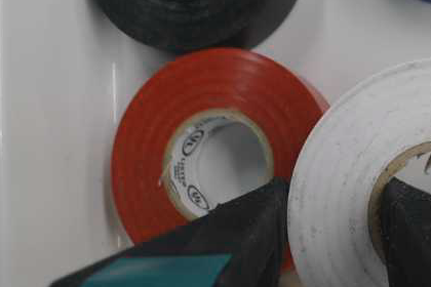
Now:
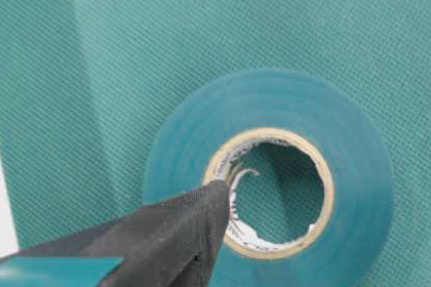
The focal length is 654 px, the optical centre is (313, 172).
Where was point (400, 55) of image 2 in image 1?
out of view
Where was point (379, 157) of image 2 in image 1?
out of view
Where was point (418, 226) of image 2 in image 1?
out of view
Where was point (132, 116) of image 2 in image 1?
out of view
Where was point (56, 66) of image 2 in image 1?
out of view
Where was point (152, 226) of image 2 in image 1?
on the gripper
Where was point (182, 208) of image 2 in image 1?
on the gripper
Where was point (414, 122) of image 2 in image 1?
out of view
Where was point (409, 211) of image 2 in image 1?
out of view
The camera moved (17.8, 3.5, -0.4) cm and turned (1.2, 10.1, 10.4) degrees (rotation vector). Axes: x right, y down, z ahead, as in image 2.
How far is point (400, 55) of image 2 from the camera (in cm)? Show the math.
Match in image 1: out of view, so can't triangulate
Depth: about 19.7 cm
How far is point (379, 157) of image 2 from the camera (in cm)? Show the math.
Match in image 1: out of view, so can't triangulate
Depth: about 18.0 cm
